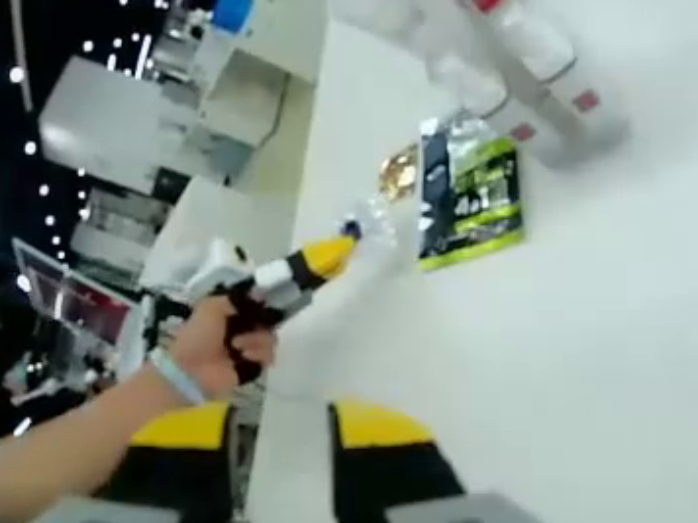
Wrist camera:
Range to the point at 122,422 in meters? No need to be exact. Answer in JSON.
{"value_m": 0.3}
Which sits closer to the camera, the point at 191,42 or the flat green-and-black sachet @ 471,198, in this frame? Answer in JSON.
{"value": "flat green-and-black sachet @ 471,198"}
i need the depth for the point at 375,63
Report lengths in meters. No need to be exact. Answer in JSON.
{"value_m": 0.6}
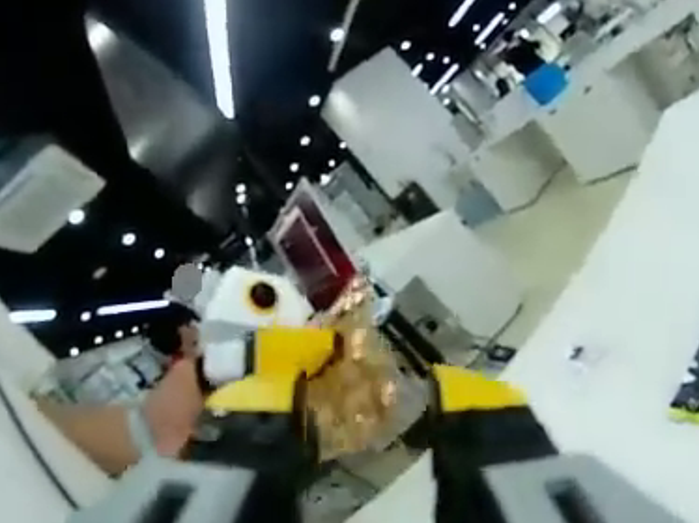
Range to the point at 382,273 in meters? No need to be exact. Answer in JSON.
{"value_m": 2.0}
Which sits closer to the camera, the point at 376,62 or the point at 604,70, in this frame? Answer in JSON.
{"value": "point at 604,70"}
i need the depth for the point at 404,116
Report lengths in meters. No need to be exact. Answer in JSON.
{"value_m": 4.4}
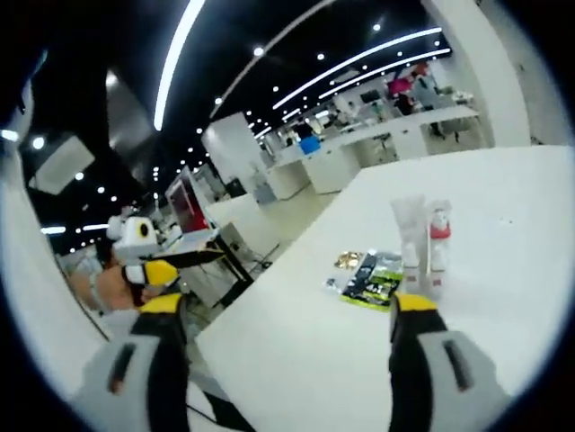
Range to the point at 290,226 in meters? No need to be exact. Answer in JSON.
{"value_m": 2.7}
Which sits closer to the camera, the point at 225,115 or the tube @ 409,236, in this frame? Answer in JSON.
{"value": "tube @ 409,236"}
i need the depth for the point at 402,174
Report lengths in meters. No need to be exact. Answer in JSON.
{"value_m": 0.7}
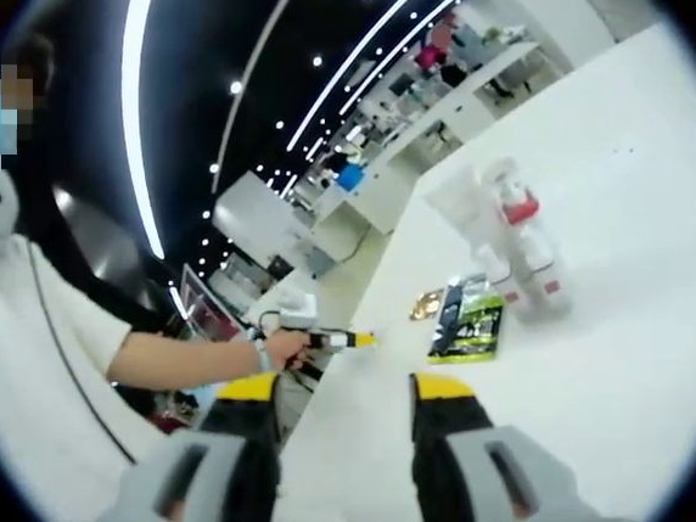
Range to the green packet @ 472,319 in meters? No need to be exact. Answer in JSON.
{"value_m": 0.3}
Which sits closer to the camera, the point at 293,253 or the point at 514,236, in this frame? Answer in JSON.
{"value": "point at 514,236"}
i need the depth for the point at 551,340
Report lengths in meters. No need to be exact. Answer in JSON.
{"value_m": 0.2}
